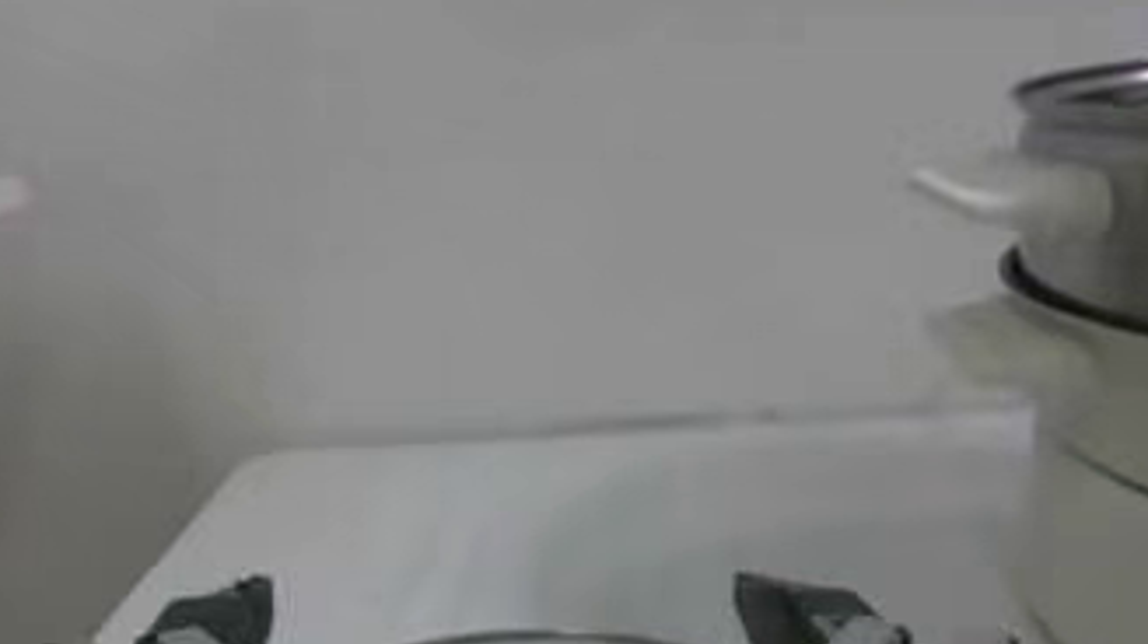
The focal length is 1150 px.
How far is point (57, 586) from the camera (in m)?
0.860
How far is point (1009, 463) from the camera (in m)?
0.638
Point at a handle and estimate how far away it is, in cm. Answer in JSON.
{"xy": [1041, 197], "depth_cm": 38.2}
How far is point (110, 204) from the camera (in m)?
0.782
